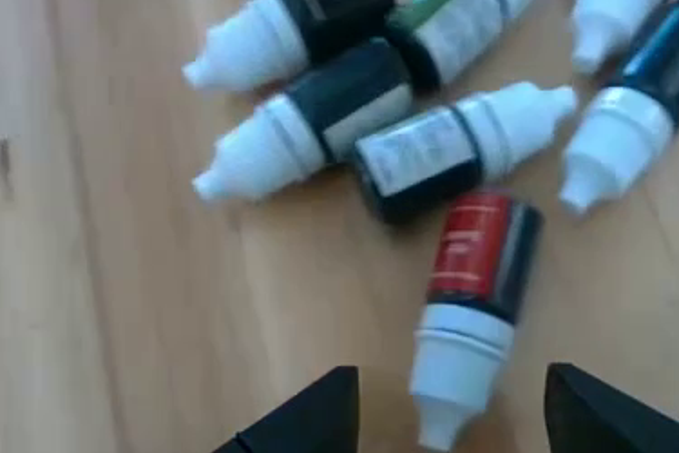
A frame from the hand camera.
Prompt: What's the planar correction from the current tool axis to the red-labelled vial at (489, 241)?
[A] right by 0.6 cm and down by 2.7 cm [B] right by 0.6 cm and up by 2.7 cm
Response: [B]

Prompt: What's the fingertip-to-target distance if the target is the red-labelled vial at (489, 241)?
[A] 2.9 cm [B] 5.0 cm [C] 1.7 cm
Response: [A]

